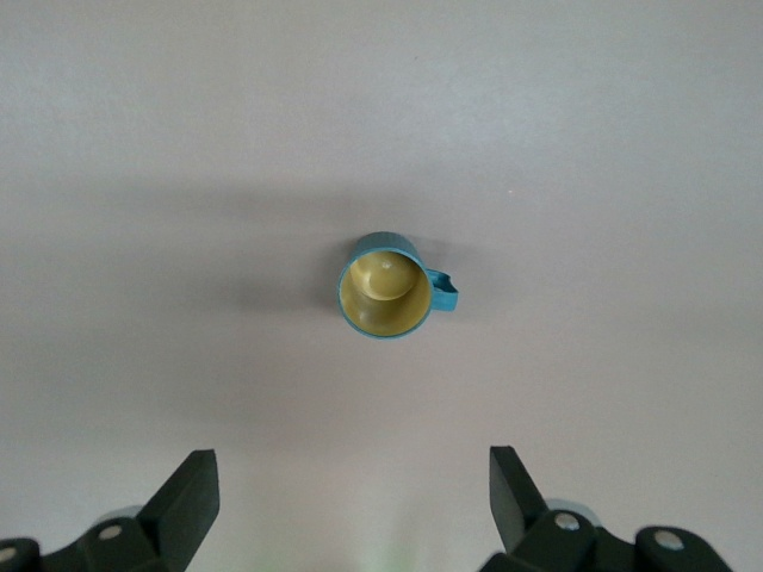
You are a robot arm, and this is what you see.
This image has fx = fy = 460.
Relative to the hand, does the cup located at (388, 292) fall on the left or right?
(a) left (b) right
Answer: b
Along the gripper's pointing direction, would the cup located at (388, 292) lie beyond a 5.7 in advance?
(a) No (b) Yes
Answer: b
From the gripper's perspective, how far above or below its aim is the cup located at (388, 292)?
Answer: Up 0.7 in.
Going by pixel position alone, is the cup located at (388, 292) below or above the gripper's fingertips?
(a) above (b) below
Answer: a
